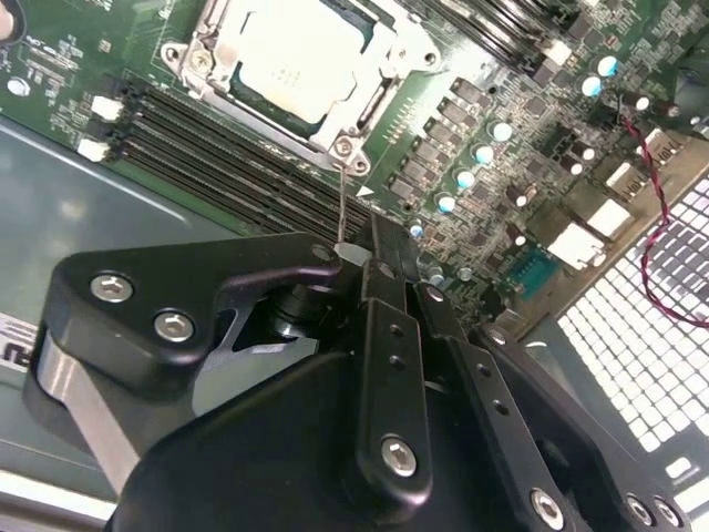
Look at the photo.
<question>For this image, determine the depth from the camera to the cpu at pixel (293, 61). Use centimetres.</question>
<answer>18.3 cm</answer>
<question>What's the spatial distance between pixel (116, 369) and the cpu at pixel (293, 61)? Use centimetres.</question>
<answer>15.4 cm</answer>
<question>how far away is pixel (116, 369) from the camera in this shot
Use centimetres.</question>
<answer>6.7 cm</answer>
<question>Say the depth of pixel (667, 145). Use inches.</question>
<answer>7.8 in</answer>
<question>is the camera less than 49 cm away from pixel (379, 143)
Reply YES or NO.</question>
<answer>YES</answer>
